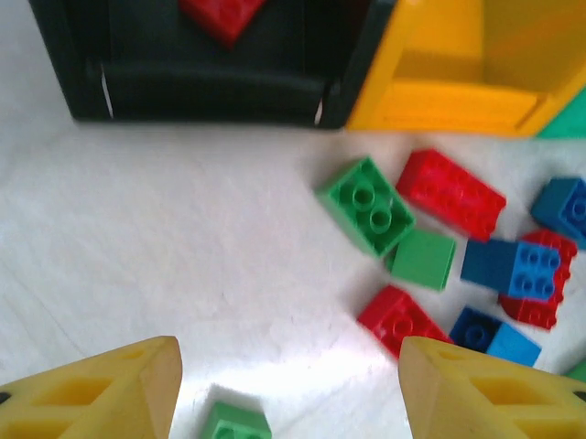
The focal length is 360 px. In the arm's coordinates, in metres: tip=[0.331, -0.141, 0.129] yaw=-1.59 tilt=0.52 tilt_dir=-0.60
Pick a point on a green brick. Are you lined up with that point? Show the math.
Green brick: pixel (361, 200)
Where the gripper would land: (229, 281)
Gap right in the picture: about 0.069 m
Gap up in the picture: about 0.043 m
Picture right, in the arm's axes = (cos(yaw), sin(yaw)) = (cos(-1.59), sin(-1.59)) = (-0.019, -1.000)
Picture up, in the arm's axes = (-sin(yaw), cos(yaw)) = (1.000, -0.019)
Move = gap right * picture right + gap up * picture up = 0.069 * (-0.019, -1.000) + 0.043 * (1.000, -0.019) = (0.042, -0.070) m
Goal = tip + move = (0.331, -0.141) + (0.042, -0.070) = (0.373, -0.211) m
Distance to move = sqrt(0.042^2 + (-0.070)^2) = 0.082 m
Lined up (within 0.02 m)? 0.082 >= 0.02, so no
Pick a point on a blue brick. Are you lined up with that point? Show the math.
Blue brick: pixel (481, 333)
Where the gripper would land: (229, 281)
Gap right in the picture: about 0.156 m
Gap up in the picture: about -0.041 m
Picture right, in the arm's axes = (cos(yaw), sin(yaw)) = (cos(-1.59), sin(-1.59)) = (-0.019, -1.000)
Picture up, in the arm's axes = (-sin(yaw), cos(yaw)) = (1.000, -0.019)
Move = gap right * picture right + gap up * picture up = 0.156 * (-0.019, -1.000) + (-0.041) * (1.000, -0.019) = (-0.044, -0.155) m
Goal = tip + move = (0.331, -0.141) + (-0.044, -0.155) = (0.287, -0.296) m
Distance to move = sqrt((-0.044)^2 + (-0.155)^2) = 0.161 m
Lined up (within 0.02 m)? 0.161 >= 0.02, so no
